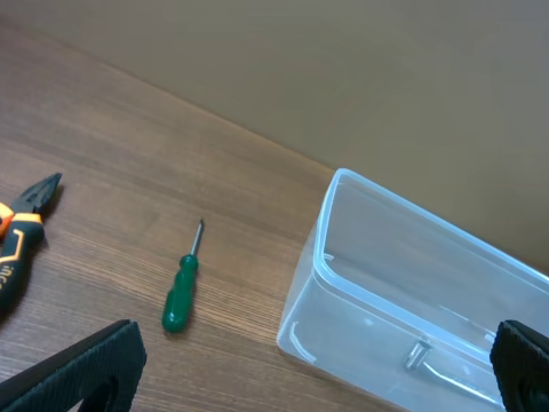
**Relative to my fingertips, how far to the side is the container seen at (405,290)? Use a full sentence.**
The left/right gap between the gripper fingers and the container measures 9.9 cm right.

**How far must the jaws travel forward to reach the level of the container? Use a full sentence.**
For the fingertips to be even with the container, the arm must advance 28.1 cm.

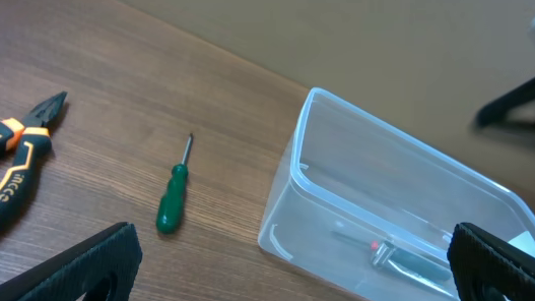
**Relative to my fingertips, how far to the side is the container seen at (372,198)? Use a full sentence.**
The left/right gap between the gripper fingers and the container measures 9.8 cm right.

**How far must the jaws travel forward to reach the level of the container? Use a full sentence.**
For the fingertips to be even with the container, the arm must advance 27.8 cm.

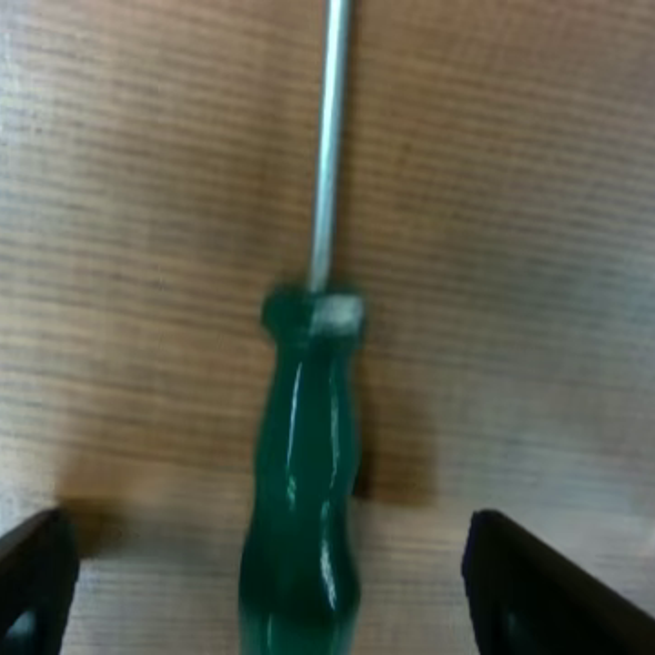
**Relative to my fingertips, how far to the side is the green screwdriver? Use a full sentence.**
The left/right gap between the gripper fingers and the green screwdriver measures 0.4 cm right.

